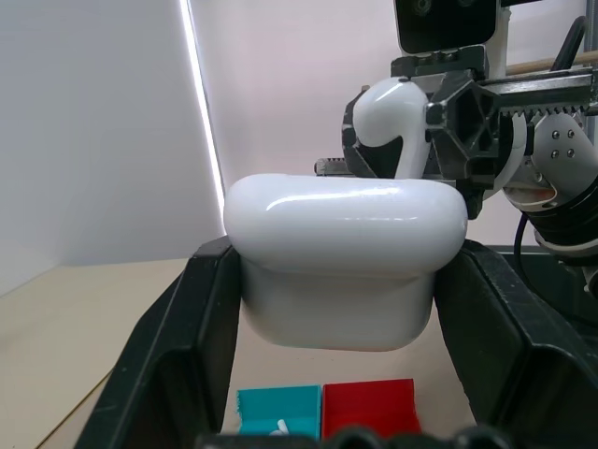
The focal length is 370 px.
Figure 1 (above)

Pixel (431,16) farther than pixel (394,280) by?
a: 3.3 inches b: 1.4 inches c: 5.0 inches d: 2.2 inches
d
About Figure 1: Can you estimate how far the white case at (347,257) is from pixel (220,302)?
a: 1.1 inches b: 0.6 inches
a
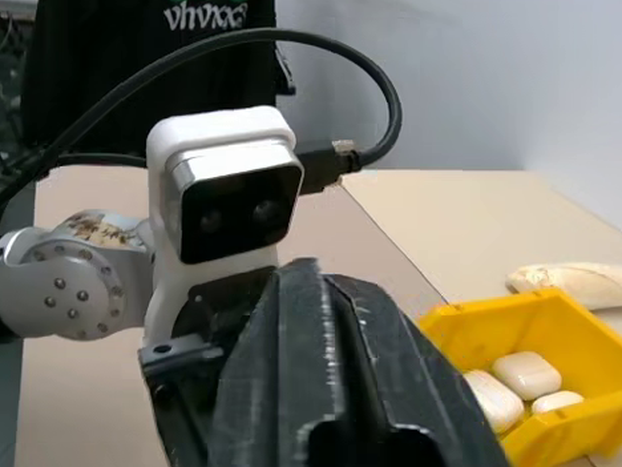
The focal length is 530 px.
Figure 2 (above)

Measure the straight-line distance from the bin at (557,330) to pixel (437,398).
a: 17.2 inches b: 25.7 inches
a
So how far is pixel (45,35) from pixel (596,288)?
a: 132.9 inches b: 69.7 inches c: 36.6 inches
c
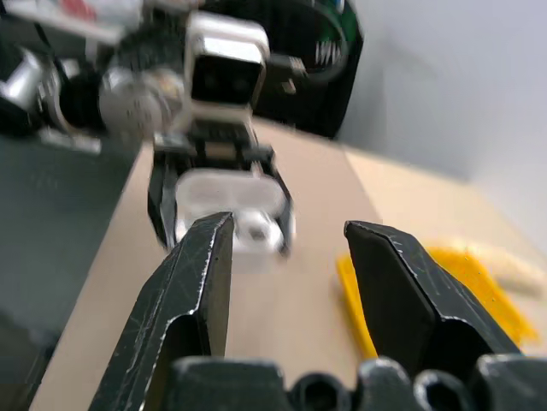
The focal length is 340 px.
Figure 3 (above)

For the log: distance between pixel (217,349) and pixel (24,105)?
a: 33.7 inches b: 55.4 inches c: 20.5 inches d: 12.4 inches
d
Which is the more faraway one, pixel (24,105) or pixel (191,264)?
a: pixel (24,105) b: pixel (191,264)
a
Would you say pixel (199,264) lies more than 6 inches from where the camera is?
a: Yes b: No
b
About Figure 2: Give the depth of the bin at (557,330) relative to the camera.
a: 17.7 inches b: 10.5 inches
a
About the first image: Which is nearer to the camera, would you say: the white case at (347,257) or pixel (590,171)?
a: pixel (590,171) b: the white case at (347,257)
b
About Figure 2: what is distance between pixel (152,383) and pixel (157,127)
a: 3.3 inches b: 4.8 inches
a
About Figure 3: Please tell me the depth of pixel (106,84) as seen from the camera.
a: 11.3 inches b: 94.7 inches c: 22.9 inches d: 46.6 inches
a
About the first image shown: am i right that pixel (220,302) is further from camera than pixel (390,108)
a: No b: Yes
a
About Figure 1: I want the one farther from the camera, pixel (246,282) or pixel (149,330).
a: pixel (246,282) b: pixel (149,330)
a
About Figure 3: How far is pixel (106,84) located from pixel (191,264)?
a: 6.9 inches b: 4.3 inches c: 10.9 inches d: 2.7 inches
c
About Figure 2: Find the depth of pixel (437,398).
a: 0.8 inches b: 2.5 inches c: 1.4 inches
b
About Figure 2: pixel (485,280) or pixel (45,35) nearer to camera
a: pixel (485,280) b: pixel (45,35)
a
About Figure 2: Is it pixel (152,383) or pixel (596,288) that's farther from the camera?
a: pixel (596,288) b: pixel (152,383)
a
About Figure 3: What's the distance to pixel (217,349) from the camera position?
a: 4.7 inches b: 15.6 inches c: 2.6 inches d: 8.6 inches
c
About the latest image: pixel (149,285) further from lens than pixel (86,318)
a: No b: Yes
a
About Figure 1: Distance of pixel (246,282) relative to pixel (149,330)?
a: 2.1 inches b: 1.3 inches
b
